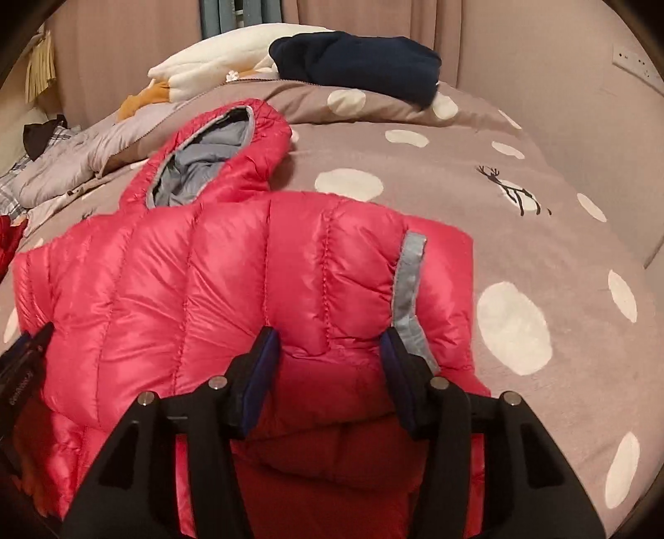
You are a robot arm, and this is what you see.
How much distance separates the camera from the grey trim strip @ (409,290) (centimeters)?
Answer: 11.0 centimetres
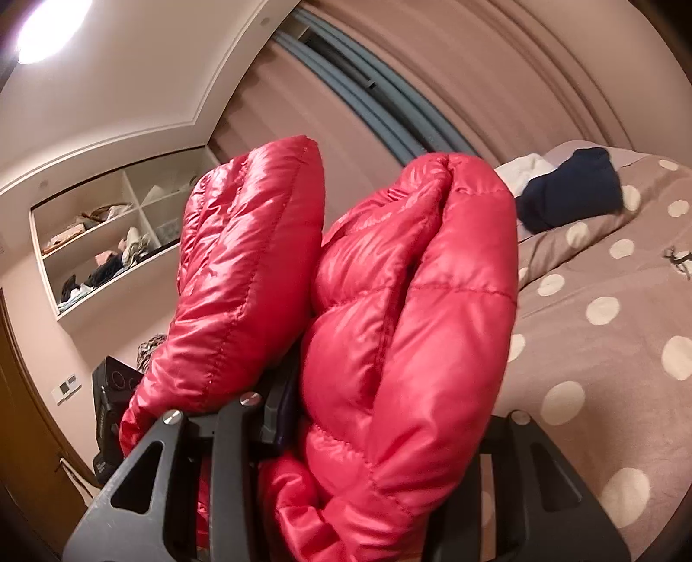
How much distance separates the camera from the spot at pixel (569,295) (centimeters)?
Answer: 36.8 centimetres
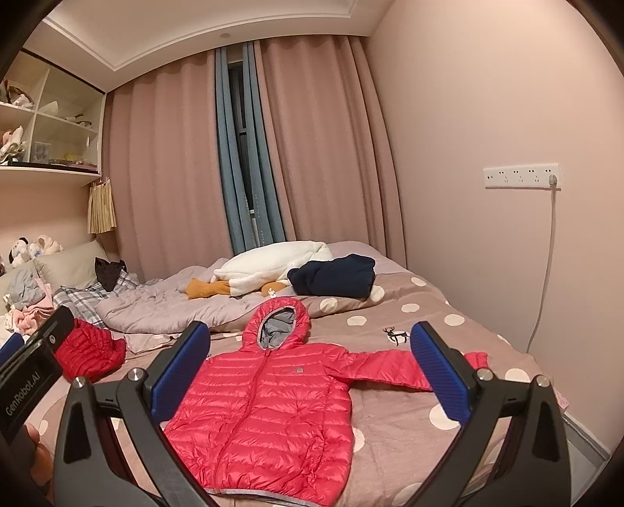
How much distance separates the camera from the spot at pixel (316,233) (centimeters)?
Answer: 163.6 centimetres
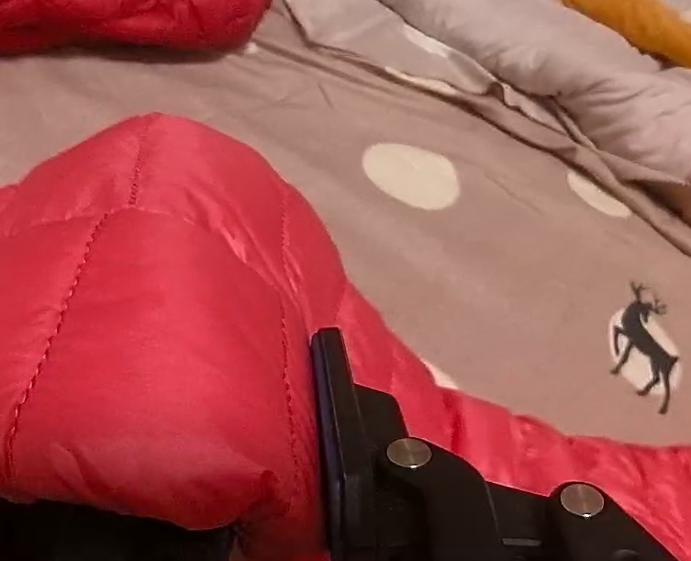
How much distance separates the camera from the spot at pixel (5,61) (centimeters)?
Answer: 30.5 centimetres
